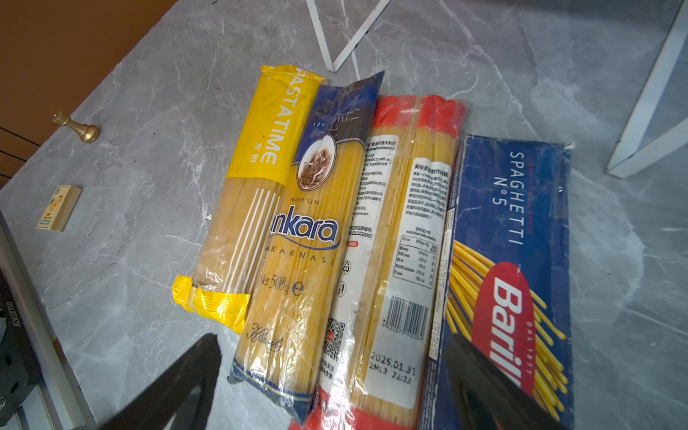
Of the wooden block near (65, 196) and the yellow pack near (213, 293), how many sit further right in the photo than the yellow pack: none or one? None
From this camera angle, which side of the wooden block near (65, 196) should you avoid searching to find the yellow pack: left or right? Left
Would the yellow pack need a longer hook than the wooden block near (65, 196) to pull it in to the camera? No
